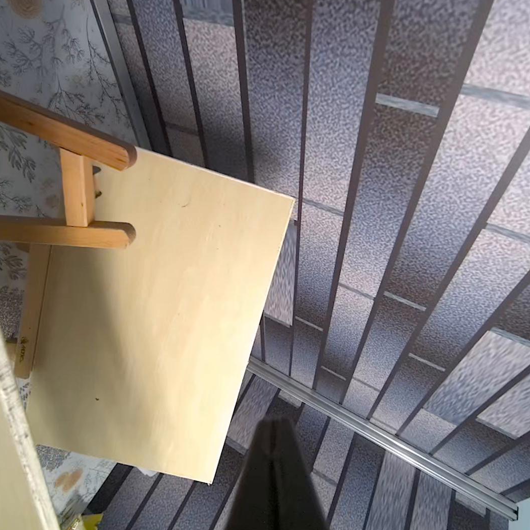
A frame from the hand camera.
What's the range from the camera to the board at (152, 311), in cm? About 47.8 centimetres from the camera.
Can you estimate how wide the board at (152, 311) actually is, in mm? Probably around 293 millimetres.
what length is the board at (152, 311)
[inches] around 17.3 inches
